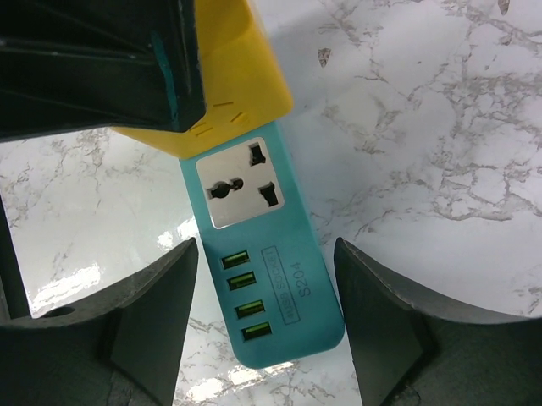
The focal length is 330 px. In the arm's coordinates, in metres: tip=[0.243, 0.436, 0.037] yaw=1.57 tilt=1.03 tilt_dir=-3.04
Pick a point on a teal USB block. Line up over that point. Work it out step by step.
Teal USB block: at (281, 309)
Where the gripper would land: (265, 249)
Offset right in the picture ≈ 0.008 m
Offset up in the picture ≈ -0.025 m
Picture right, in the arm's axes = (cos(yaw), sin(yaw)) = (cos(1.57), sin(1.57)) = (0.001, 1.000)
Picture up, in the arm's axes = (-sin(yaw), cos(yaw)) = (-1.000, 0.001)
Move = offset right × picture right + offset up × picture up = 0.008 × (0.001, 1.000) + (-0.025) × (-1.000, 0.001) = (0.025, 0.008) m
Target = tip + move = (0.243, 0.436) + (0.025, 0.008) = (0.268, 0.444) m
Length of the move = √(0.025² + 0.008²) = 0.026 m
Lined up already (within 0.02 m)? 0.026 ≥ 0.02, so no
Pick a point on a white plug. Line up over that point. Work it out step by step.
White plug: at (238, 175)
Where the gripper would land: (265, 249)
Offset right in the picture ≈ -0.010 m
Offset up in the picture ≈ 0.033 m
Picture right, in the arm's axes = (cos(yaw), sin(yaw)) = (cos(1.57), sin(1.57)) = (0.001, 1.000)
Picture up, in the arm's axes = (-sin(yaw), cos(yaw)) = (-1.000, 0.001)
Move = offset right × picture right + offset up × picture up = -0.010 × (0.001, 1.000) + 0.033 × (-1.000, 0.001) = (-0.033, -0.010) m
Target = tip + move = (0.243, 0.436) + (-0.033, -0.010) = (0.210, 0.426) m
Length of the move = √((-0.033)² + (-0.010)²) = 0.034 m
Lined up already (within 0.02 m)? 0.034 ≥ 0.02, so no
